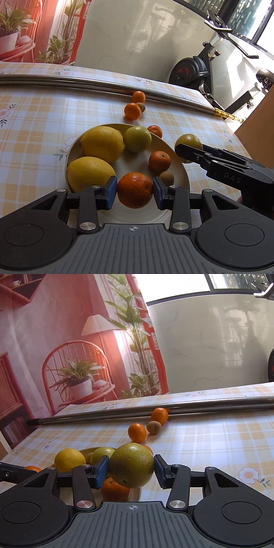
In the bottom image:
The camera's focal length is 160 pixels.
In this picture, how far from the camera is the long metal pole located at 181,407?
0.34 meters
Please compute the straight-line distance between the long metal pole located at 181,407 and the surface at 142,374.
0.82 meters
What's the distance from my viewpoint to the yellow-green round fruit located at 131,465?
0.11 meters
The yellow-green round fruit located at 131,465 and the kiwi located at 154,426: distance?
0.19 meters
How much extra distance from the camera does the surface at 167,391 have compared with the kiwi located at 154,426?
1.01 meters
